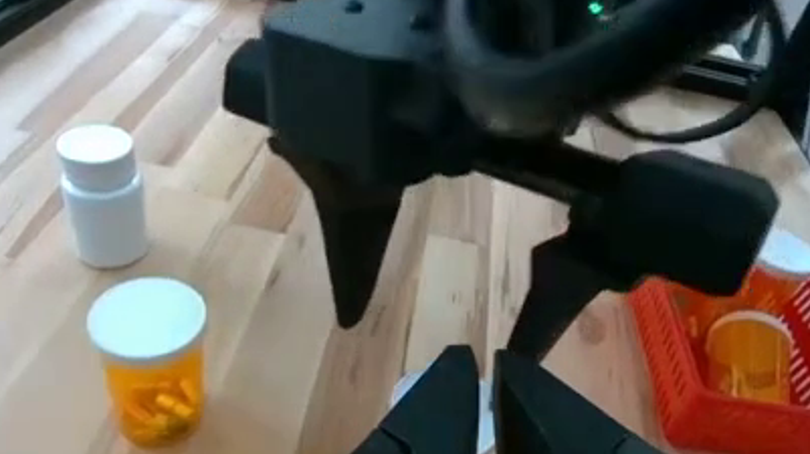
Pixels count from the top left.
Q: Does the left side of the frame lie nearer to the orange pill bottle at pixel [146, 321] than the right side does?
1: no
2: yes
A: 2: yes
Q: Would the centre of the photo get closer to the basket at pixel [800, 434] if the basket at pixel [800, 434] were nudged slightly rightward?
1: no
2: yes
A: 1: no
